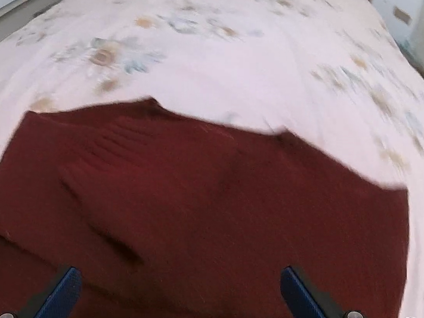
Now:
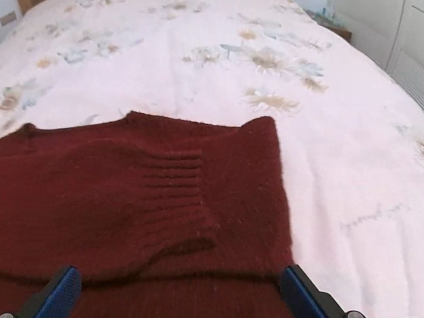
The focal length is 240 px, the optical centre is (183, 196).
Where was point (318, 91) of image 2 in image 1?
[422, 154]
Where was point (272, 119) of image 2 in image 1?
[405, 187]
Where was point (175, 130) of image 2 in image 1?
[330, 169]
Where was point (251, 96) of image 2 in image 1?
[378, 144]
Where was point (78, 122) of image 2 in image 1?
[214, 116]
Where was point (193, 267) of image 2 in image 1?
out of view
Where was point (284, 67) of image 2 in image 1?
[396, 115]
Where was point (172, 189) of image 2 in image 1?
[331, 239]
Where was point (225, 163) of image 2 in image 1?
[371, 222]
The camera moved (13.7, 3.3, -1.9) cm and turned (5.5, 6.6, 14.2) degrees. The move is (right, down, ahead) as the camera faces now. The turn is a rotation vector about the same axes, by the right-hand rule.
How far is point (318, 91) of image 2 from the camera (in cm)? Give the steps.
Match in image 1: (422, 154)
Lens distortion: too large to triangulate
Depth by eye ≈ 34.2 cm
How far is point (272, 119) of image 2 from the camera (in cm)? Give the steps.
Match in image 1: (405, 187)
Lens distortion: too large to triangulate
Depth by eye ≈ 24.8 cm
